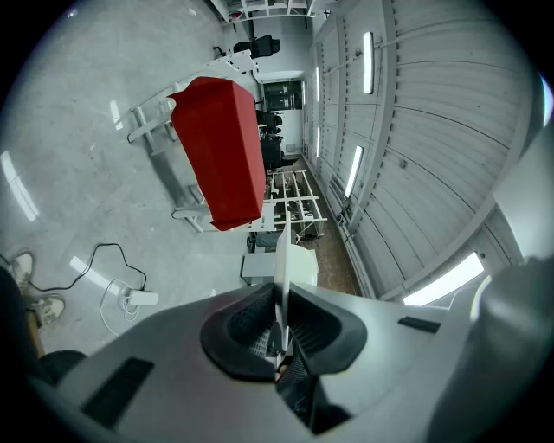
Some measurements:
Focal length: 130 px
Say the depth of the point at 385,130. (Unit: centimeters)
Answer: 165.1 cm
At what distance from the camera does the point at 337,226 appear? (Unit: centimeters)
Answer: 394.5 cm
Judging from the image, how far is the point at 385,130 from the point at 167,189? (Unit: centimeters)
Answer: 325.0 cm
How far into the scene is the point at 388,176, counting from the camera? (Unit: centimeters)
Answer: 200.8 cm
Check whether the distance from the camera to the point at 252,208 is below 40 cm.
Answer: Nope
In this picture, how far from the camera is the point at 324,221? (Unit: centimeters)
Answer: 416.1 cm
